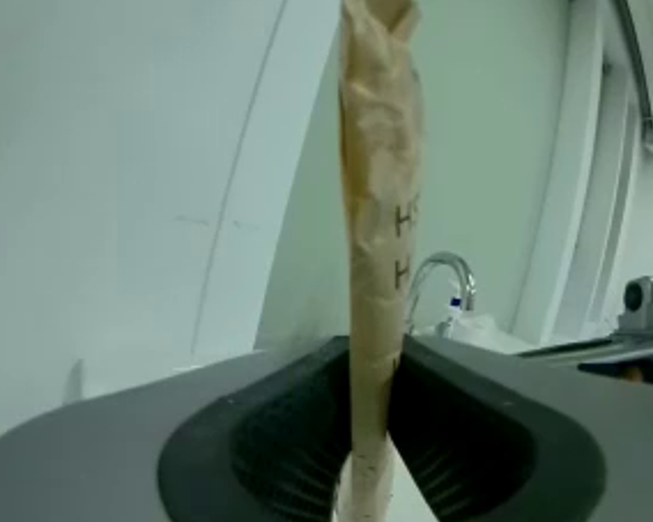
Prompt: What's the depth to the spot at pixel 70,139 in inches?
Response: 12.5 inches.

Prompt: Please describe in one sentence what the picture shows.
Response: A gripper with dark fingers holds a slender, beige wrapped item upright in front of pale walls, with a curved metal tap visible in the background.

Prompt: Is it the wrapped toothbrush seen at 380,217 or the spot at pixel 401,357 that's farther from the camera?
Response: The spot at pixel 401,357.

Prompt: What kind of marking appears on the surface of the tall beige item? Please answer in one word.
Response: Letters

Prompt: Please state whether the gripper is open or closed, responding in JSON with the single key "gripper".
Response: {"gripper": "closed"}

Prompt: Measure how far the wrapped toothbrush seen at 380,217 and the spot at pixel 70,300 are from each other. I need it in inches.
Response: 16.9 inches.

